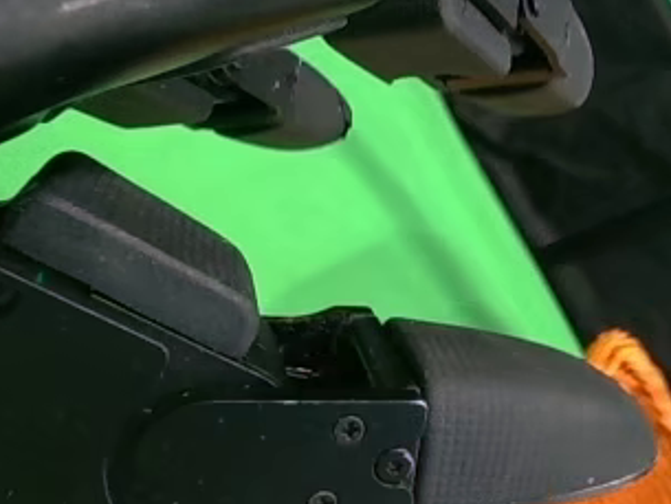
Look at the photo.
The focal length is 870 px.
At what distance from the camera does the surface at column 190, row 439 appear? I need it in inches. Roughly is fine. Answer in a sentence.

The distance between the lens and the surface at column 190, row 439 is 3in.

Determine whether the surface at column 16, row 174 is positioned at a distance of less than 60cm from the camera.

yes

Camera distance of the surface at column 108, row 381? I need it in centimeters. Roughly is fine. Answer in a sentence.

The distance between the lens and the surface at column 108, row 381 is 8cm.

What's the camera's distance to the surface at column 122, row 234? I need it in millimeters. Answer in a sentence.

Along the camera's viewing axis, the surface at column 122, row 234 is 81mm out.

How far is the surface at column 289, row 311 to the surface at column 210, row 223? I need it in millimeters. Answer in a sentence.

The surface at column 289, row 311 and the surface at column 210, row 223 sit about 50mm from each other.

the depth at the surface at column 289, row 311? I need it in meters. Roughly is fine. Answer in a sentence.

The estimated depth of the surface at column 289, row 311 from the camera is 0.37m.

